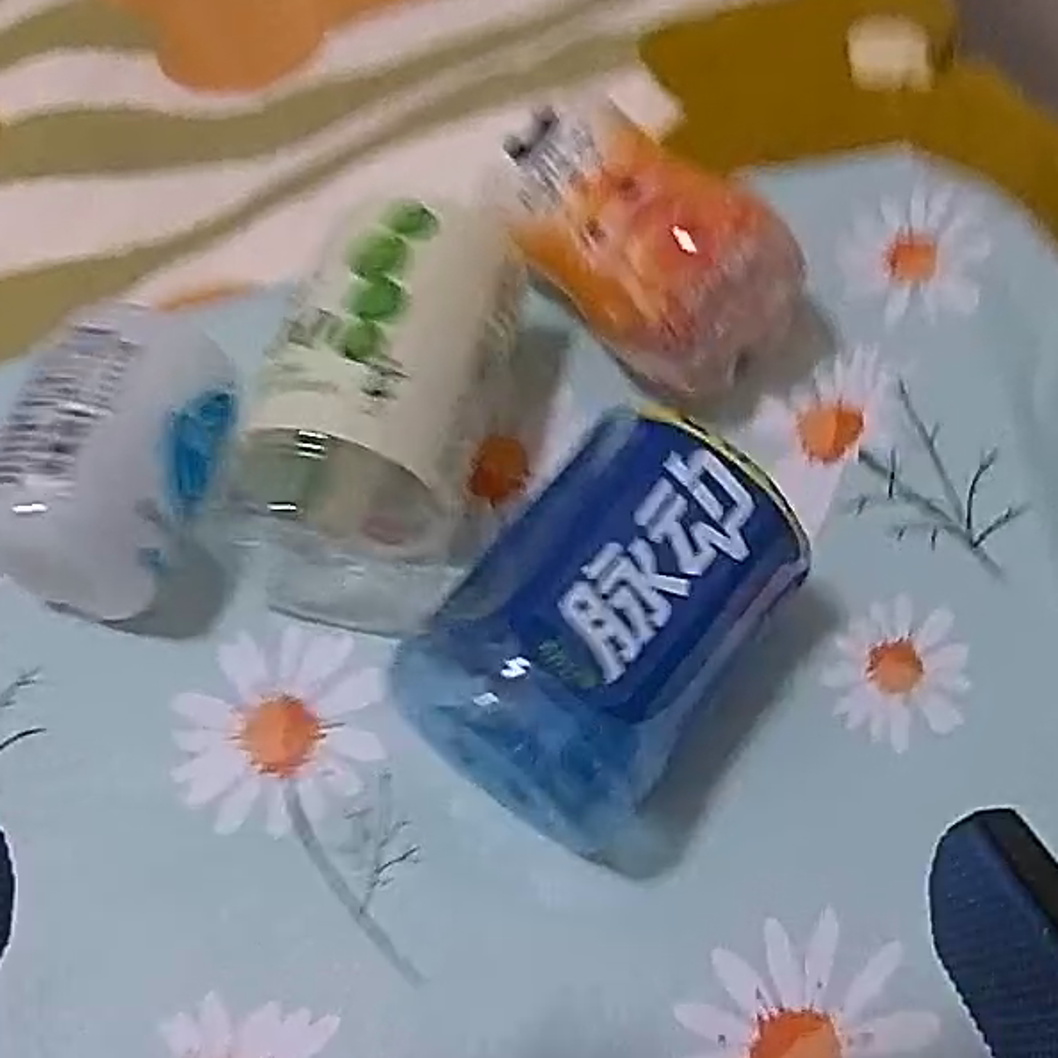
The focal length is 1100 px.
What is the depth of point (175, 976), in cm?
26.0
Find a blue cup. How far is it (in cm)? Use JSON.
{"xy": [613, 626], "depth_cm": 22.5}
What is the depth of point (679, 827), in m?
0.259
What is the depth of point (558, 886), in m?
0.257
